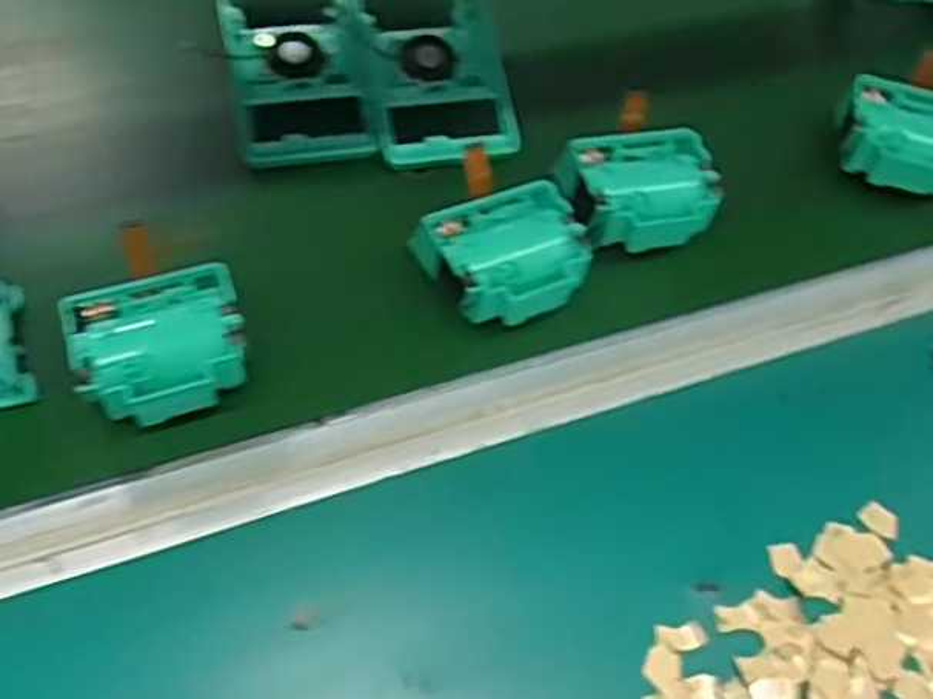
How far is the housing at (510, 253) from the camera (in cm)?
48.1
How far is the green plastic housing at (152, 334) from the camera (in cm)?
43.6
